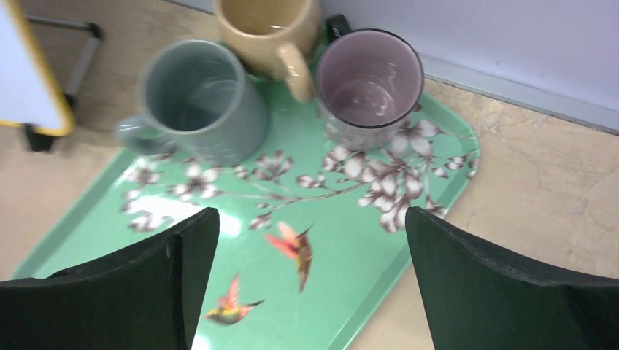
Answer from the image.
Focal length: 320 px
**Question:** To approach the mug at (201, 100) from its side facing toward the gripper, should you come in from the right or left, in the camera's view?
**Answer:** Right.

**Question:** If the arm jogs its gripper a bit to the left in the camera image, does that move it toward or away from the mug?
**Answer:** Toward.

